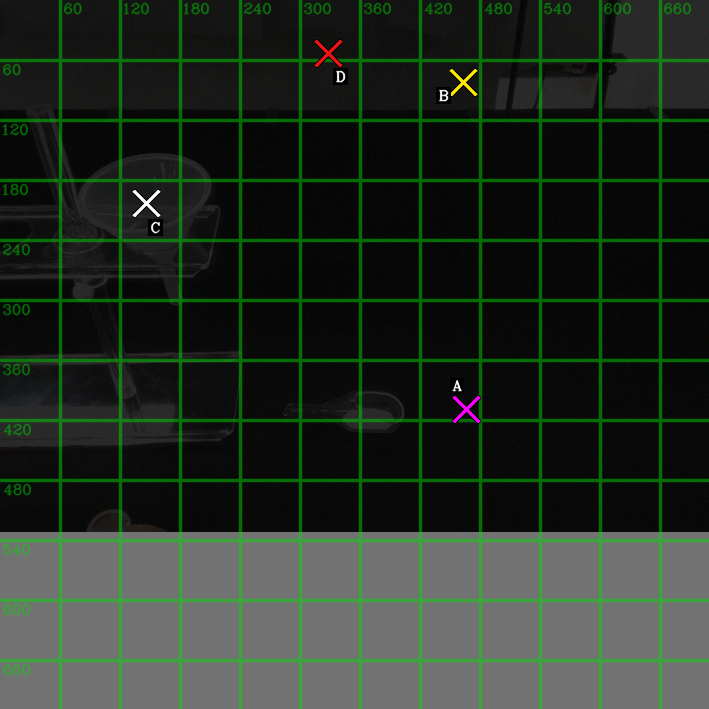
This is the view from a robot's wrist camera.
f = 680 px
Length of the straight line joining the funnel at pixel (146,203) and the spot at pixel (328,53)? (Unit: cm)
The straight-line distance between the funnel at pixel (146,203) and the spot at pixel (328,53) is 60.9 cm.
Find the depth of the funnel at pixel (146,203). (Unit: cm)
The camera depth at the funnel at pixel (146,203) is 52.6 cm.
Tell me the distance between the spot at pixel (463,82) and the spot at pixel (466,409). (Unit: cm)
Between the spot at pixel (463,82) and the spot at pixel (466,409), the distance is 63.7 cm.
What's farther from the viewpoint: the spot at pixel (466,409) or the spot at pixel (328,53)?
As for the spot at pixel (466,409) and the spot at pixel (328,53), the farther away is the spot at pixel (328,53).
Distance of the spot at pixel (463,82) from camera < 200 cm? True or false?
true
